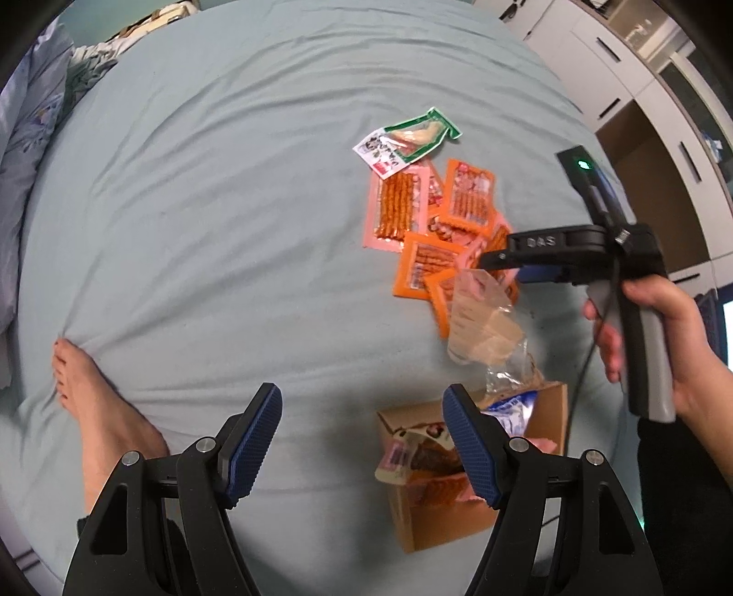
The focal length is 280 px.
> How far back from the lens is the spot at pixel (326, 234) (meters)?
About 0.269 meters
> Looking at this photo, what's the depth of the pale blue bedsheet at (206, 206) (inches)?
About 10.2 inches
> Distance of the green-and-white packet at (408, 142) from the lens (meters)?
About 0.286 meters
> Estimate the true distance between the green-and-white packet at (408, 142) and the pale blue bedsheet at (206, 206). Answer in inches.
About 9.5 inches
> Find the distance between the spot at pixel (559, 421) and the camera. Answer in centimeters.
About 20.1 centimeters
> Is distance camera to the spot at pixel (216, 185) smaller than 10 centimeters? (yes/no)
No
